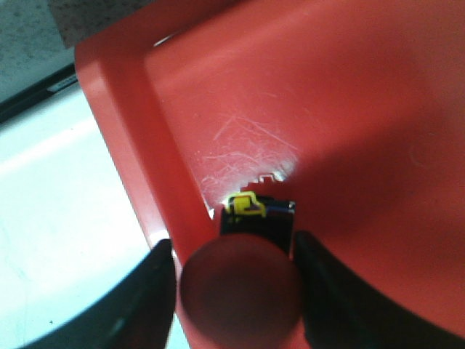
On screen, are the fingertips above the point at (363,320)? Yes.
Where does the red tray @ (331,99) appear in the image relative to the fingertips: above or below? Above.
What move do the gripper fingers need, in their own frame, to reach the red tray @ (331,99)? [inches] 1.9 in right, 1.6 in up, 2.9 in forward.
